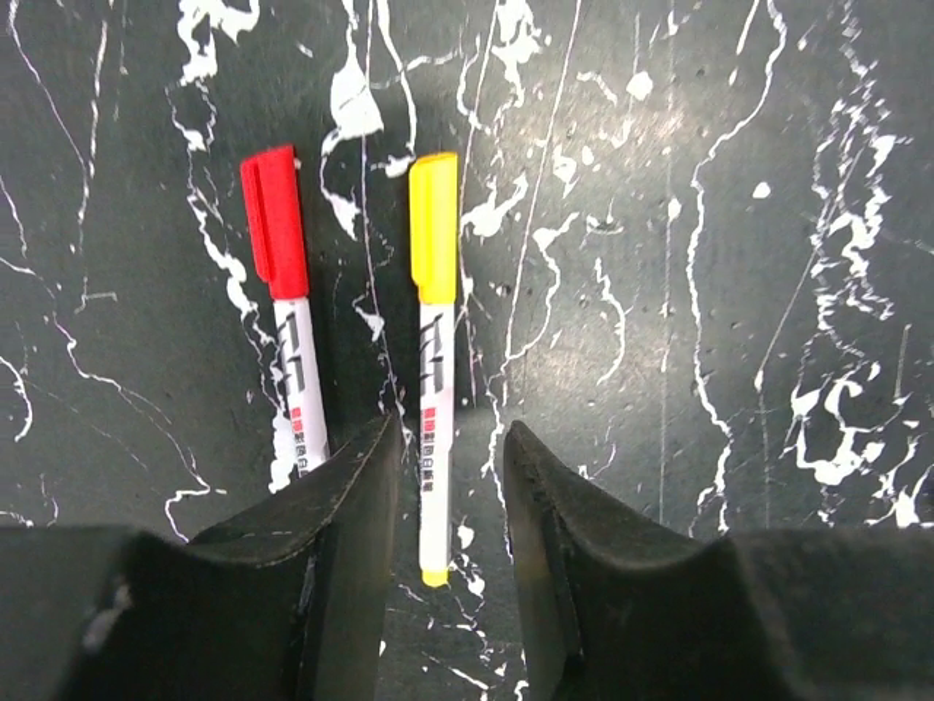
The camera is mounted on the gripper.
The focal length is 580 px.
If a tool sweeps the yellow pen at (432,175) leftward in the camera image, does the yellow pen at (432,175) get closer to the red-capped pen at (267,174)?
yes

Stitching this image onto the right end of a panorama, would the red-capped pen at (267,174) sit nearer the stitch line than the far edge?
yes

